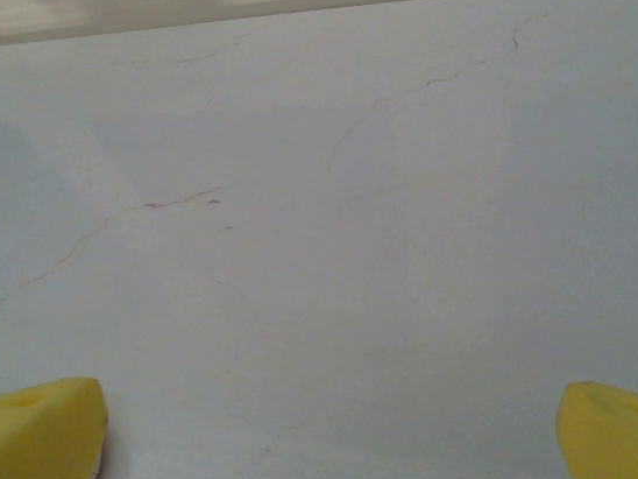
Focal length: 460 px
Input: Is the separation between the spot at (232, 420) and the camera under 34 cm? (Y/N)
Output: Y.
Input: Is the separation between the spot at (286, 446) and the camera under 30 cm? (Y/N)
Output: Y.
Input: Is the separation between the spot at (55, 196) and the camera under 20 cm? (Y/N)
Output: N.
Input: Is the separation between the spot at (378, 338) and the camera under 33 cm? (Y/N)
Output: Y.
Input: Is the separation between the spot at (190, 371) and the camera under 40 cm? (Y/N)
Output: Y.
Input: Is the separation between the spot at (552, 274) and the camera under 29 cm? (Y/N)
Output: Y.
